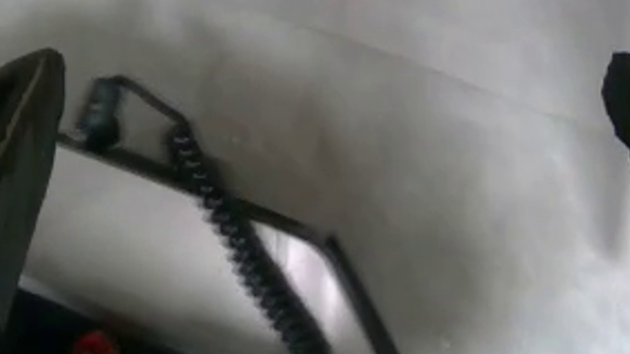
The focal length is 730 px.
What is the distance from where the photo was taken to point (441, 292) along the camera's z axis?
72.5 centimetres

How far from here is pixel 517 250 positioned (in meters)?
0.719

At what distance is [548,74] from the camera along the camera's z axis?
0.713 metres

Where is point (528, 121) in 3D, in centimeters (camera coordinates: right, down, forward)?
(20.7, -5.5, 71.5)

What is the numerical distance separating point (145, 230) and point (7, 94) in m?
0.382

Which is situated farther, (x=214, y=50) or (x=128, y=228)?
(x=214, y=50)

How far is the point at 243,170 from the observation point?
73.0 cm

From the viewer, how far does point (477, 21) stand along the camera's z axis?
71.5cm

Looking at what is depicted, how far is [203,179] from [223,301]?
8.1 centimetres

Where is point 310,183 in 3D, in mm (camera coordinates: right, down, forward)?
(-6, 5, 727)

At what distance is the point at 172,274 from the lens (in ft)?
1.600

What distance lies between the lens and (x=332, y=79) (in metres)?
0.722

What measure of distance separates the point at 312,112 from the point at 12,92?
616 mm

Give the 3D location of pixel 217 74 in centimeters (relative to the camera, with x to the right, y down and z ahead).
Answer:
(-10.0, -10.4, 72.7)

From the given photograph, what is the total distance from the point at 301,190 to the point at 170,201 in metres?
0.257

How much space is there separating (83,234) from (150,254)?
47 mm

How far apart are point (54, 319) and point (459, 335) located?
1.303 feet

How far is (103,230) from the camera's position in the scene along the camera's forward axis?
0.486m

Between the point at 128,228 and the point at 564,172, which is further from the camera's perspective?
the point at 564,172

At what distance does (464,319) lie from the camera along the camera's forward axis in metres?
0.724
